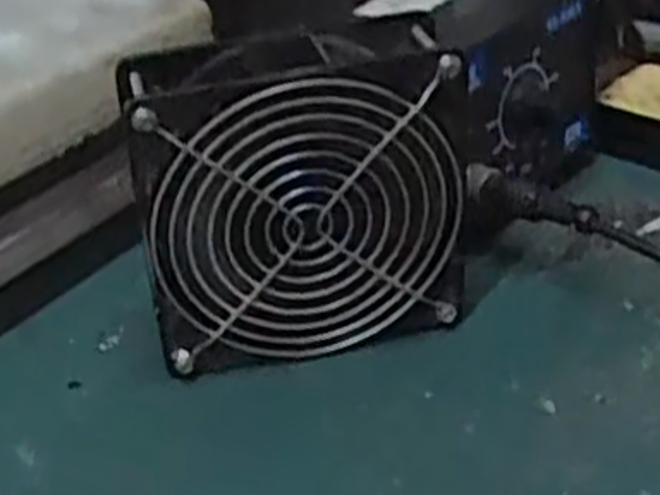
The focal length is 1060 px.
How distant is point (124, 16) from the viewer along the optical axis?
0.445 m

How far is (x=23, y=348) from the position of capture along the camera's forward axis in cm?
42.8

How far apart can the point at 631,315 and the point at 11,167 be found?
24.9cm

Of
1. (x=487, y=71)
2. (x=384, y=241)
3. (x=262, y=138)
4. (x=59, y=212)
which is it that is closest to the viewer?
(x=262, y=138)

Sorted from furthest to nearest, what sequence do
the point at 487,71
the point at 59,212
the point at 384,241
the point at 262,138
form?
the point at 59,212 → the point at 487,71 → the point at 384,241 → the point at 262,138

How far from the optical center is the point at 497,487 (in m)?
0.359

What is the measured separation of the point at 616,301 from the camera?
43.6cm

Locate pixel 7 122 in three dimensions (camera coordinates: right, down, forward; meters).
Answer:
(-0.123, -0.048, 0.396)

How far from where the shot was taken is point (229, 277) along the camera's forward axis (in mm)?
386

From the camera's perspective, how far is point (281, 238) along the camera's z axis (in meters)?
0.382

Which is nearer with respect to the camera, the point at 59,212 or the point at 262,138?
the point at 262,138

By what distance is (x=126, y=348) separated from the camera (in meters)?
0.421

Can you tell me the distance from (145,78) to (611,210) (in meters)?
0.231

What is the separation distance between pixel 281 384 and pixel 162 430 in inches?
1.92

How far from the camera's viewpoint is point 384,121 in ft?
1.199

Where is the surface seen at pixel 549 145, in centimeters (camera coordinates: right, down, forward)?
(9.7, -4.5, 48.1)

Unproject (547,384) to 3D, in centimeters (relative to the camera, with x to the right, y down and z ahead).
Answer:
(7.9, 5.0, 39.9)

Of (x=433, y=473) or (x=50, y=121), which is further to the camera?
(x=50, y=121)

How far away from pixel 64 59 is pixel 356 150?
5.23 inches

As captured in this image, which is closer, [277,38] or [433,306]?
[277,38]

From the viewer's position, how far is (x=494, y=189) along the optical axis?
1.442 feet

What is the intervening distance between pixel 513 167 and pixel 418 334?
0.103 m

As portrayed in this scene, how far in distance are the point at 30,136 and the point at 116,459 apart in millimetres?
129
